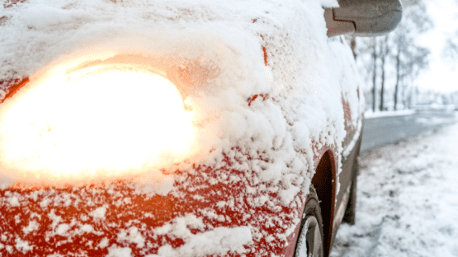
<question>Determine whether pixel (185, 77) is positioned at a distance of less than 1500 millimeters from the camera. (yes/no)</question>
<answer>Yes.</answer>
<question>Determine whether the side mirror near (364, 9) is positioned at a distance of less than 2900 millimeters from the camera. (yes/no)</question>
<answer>Yes.</answer>
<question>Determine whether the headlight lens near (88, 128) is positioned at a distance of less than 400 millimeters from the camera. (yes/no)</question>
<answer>No.</answer>
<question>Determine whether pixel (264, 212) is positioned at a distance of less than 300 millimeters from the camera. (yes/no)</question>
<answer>No.</answer>
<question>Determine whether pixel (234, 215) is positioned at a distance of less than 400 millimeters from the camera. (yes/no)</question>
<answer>No.</answer>
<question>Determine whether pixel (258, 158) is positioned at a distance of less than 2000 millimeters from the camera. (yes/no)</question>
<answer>Yes.</answer>
